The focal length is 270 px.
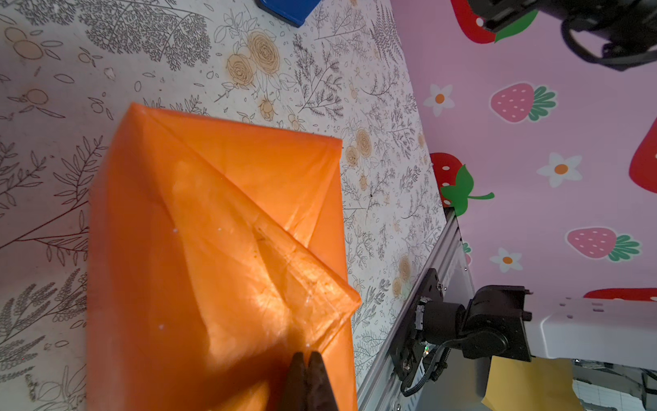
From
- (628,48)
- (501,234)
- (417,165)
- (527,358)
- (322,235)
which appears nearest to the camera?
(322,235)

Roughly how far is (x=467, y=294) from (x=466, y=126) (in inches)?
14.66

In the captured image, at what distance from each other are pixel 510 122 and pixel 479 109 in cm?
6.1

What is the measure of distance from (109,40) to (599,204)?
29.56 inches

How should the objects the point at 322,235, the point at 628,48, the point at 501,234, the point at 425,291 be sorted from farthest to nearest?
1. the point at 501,234
2. the point at 425,291
3. the point at 628,48
4. the point at 322,235

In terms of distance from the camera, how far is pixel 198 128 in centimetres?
7.7

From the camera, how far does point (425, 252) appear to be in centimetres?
53.2

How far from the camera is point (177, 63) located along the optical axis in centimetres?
20.3

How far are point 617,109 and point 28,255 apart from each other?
2.419ft

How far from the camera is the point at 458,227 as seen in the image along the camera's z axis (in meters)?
0.705

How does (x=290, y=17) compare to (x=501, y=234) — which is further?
(x=501, y=234)

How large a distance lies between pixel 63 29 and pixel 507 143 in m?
0.673

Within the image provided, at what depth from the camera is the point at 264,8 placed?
0.913ft

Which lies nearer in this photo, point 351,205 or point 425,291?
point 351,205

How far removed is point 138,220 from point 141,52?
174 millimetres

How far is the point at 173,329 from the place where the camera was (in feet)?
0.222

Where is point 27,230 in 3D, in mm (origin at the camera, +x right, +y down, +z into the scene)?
(-159, 12, 131)

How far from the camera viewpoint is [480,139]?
1.987 feet

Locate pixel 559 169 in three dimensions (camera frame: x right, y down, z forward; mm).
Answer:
(436, -63, 556)

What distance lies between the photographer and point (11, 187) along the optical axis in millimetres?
128

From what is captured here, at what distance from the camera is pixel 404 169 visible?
0.501 metres

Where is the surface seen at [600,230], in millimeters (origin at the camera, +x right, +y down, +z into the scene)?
(515, 45, 561)
